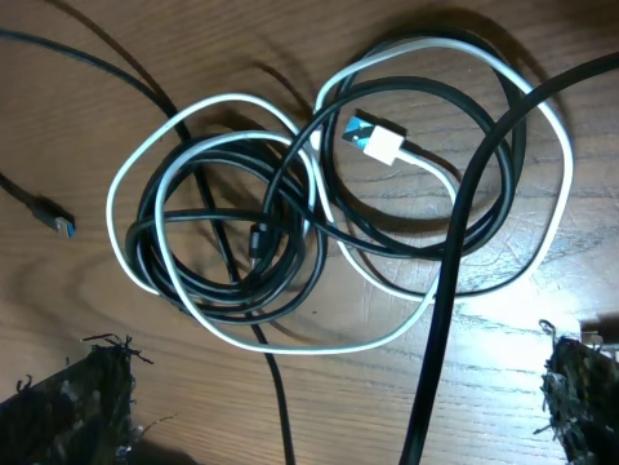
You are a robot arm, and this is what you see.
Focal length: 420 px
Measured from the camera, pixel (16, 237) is 36.4 centimetres away.
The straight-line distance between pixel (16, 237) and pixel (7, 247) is 2.5 centimetres.
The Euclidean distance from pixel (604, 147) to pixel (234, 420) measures 29.1 centimetres.
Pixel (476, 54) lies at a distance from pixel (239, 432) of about 29.6 centimetres.
